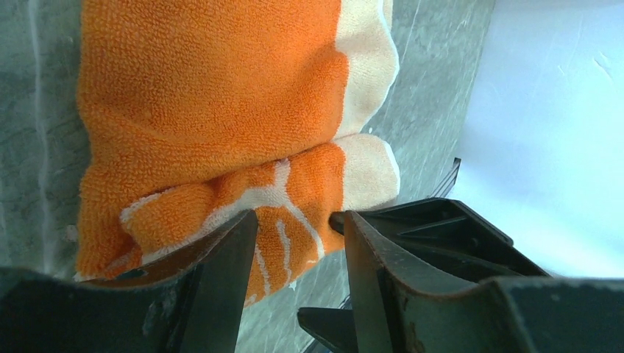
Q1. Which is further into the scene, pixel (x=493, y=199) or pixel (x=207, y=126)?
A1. pixel (x=493, y=199)

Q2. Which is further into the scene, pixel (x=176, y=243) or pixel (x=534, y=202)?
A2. pixel (x=534, y=202)

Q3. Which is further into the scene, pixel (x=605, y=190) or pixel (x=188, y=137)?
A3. pixel (x=605, y=190)

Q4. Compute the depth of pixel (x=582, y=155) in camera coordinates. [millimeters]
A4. 642

